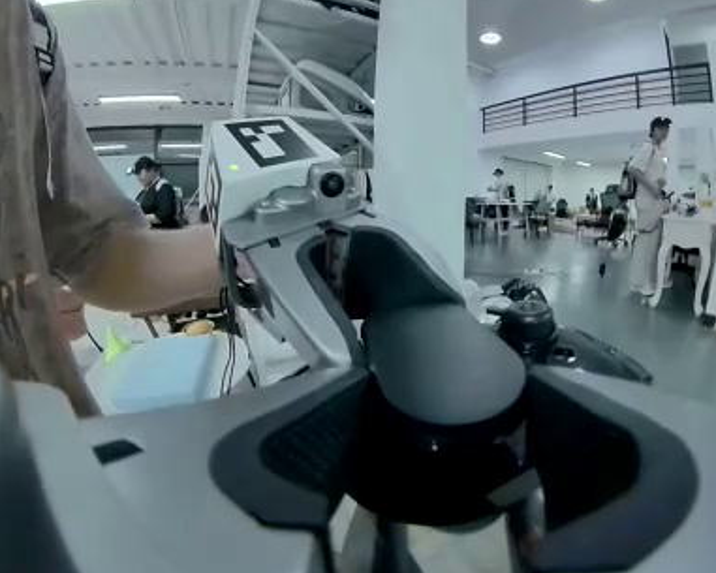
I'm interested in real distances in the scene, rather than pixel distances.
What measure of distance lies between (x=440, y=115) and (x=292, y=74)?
1.698 ft

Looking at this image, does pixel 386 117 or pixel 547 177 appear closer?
pixel 386 117

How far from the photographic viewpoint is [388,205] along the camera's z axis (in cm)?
88.8

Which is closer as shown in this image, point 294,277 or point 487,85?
point 294,277

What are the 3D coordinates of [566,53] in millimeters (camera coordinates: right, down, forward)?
(4491, -5315, 3842)

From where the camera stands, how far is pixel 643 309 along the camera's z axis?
5.043 feet

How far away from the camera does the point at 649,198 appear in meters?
1.453

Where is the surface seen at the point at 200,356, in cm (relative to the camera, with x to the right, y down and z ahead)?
(-50.4, 22.8, 91.6)

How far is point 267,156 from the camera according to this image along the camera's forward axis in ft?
0.586

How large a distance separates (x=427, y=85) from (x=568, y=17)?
6.997 metres

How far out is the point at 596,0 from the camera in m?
2.387

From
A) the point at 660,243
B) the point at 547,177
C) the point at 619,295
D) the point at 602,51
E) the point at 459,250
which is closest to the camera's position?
the point at 459,250

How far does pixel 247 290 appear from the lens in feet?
0.612

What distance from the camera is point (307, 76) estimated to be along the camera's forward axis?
36.22 inches

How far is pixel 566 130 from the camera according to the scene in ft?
14.664

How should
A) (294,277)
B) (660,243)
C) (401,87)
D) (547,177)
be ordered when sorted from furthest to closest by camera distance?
(547,177)
(660,243)
(401,87)
(294,277)

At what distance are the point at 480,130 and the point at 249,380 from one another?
8.035 metres

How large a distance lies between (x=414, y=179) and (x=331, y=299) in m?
0.767

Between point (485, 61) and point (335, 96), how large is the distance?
7.680 m

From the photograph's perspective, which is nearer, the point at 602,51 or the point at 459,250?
the point at 459,250

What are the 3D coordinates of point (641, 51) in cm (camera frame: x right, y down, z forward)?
(541.3, -461.5, 246.2)

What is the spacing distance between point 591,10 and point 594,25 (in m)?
0.470

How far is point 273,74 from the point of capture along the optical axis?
4.538 ft
